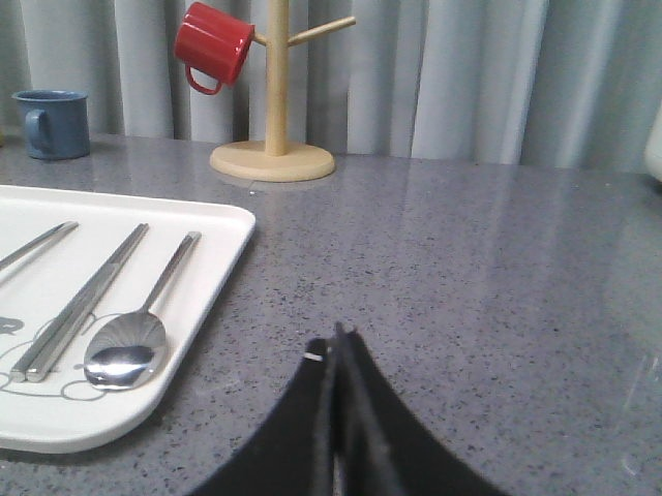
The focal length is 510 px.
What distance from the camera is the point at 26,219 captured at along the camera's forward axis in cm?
41.1

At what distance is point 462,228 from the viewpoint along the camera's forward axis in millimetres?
457

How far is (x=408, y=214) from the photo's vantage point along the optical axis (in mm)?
483

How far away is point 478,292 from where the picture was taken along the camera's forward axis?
0.346 m

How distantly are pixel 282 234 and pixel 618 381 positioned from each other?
0.255m

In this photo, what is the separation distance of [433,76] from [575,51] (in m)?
0.173

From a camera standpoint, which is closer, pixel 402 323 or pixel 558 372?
pixel 558 372

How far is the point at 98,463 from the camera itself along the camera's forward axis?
200 mm

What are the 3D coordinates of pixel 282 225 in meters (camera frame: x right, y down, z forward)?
(-0.039, -0.009, 0.437)

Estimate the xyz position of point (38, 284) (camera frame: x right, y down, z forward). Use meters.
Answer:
(-0.181, 0.030, 0.321)

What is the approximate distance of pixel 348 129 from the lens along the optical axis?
689 millimetres

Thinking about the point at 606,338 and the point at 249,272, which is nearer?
the point at 606,338

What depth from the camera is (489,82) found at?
2.146ft

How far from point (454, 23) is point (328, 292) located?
432mm

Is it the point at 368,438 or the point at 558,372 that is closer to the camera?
the point at 368,438

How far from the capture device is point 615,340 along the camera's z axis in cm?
30.4

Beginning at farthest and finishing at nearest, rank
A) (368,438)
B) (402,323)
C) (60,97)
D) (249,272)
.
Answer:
(60,97)
(249,272)
(402,323)
(368,438)

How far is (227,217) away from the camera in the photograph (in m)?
0.431

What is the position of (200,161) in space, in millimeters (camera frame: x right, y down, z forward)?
(-151, -88, 605)

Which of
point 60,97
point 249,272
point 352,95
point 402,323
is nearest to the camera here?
point 402,323

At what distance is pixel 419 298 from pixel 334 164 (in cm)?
30.4

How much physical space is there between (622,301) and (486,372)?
146 millimetres

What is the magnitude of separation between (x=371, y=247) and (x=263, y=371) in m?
0.175
